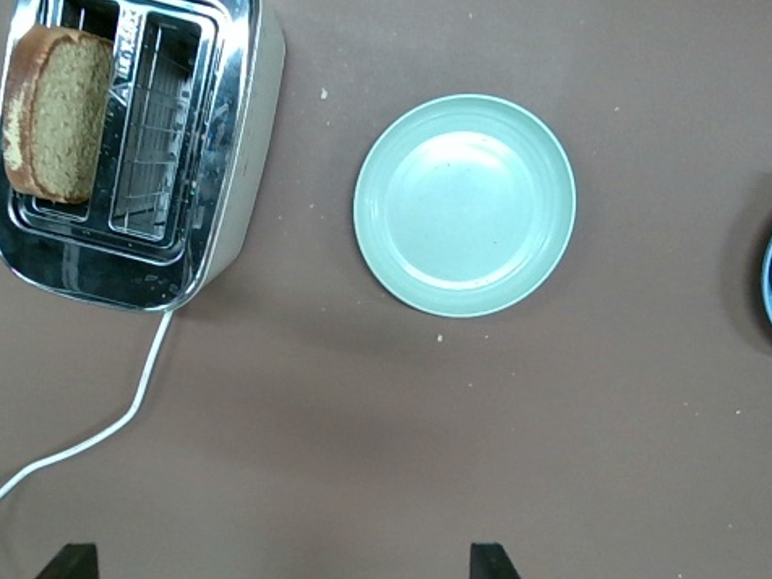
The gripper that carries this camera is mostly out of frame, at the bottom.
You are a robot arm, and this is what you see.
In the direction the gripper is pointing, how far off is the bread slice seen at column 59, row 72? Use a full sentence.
The forward distance from the fingertips along the gripper's axis to the bread slice seen at column 59, row 72 is 0.220m.
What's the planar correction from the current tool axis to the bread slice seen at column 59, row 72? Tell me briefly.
Move the gripper 0.147m left and 0.189m up.
